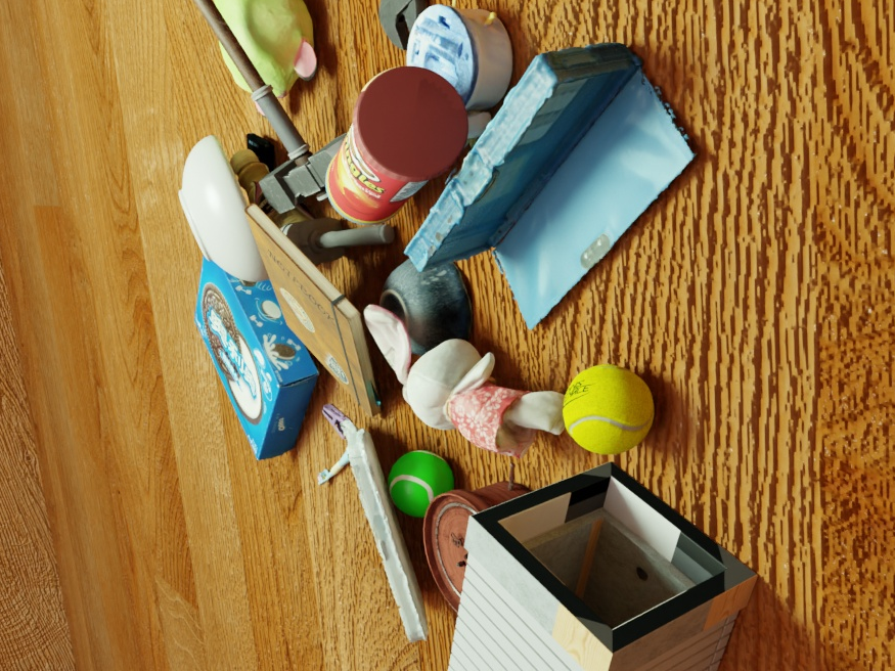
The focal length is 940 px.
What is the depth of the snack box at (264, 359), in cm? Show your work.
Edges: (204, 258), (291, 449)
Actual span: about 26.8 cm
Apparent span = sqrt((291 - 204)^2 + (449 - 258)^2) = 210 px
Distance from the camera = focal length * actual span / apparent span = 940 * 26.8 / 210 = 120.0 cm
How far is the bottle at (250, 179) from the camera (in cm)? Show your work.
Edges: (234, 153), (294, 223)
Actual span: about 10.6 cm
Apparent span = sqrt((294 - 234)^2 + (223 - 153)^2) = 92 px
Distance from the camera = focal length * actual span / apparent span = 940 * 10.6 / 92 = 108.3 cm
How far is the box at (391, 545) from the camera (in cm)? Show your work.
Edges: (350, 423), (421, 640)
Actual span: about 23.6 cm
Apparent span = sqrt((421 - 350)^2 + (640 - 423)^2) = 228 px
Distance from the camera = focal length * actual span / apparent span = 940 * 23.6 / 228 = 97.3 cm
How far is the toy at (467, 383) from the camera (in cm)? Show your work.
Edges: (366, 326), (562, 409)
Actual span: about 18.5 cm
Apparent span = sqrt((562 - 366)^2 + (409 - 326)^2) = 213 px
Distance from the camera = focal length * actual span / apparent span = 940 * 18.5 / 213 = 81.6 cm
